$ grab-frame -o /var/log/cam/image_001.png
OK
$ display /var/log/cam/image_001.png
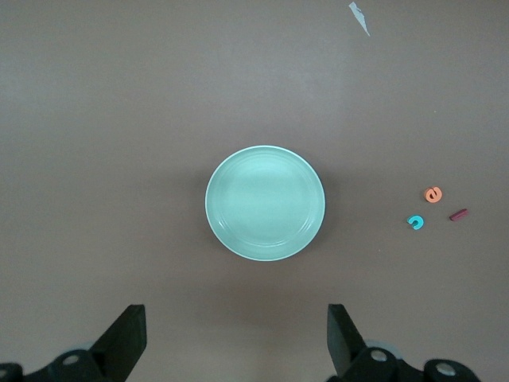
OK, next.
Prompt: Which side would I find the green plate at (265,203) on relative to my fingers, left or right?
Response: right

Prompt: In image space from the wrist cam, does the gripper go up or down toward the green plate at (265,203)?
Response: up

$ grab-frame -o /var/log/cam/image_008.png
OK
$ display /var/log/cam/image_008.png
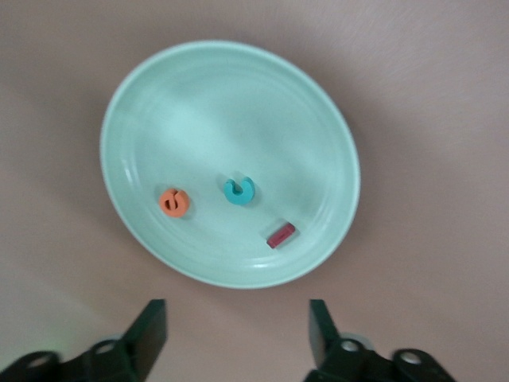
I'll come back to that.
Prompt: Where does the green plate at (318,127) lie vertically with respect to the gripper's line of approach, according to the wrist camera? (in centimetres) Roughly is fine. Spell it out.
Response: ten centimetres up

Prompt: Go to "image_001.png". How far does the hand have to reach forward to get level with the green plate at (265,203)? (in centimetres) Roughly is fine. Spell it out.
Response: thirty-seven centimetres

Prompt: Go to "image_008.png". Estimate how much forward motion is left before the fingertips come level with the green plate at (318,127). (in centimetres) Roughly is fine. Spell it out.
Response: six centimetres

